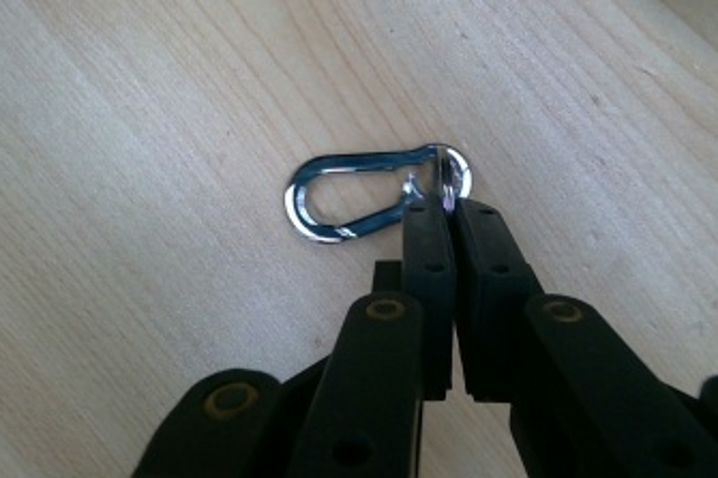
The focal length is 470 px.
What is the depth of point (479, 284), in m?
0.077
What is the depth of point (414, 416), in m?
0.053
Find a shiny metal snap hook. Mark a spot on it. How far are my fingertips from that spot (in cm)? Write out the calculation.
Where the fingertips would meet: pixel (445, 247), depth ≈ 11.2 cm
Shiny metal snap hook: pixel (363, 161), depth ≈ 12.5 cm
Ahead = object depth - fingertip depth = 12.5 - 11.2 = 1.3 cm
Right of the fingertips ≈ -2.1 cm
Down from the fingertips ≈ -2.2 cm
Total distance = √(ahead² + right² + down²) = √(1.3² + (-2.1)² + (-2.2)²) = 3.3 cm
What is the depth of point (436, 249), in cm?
8.5
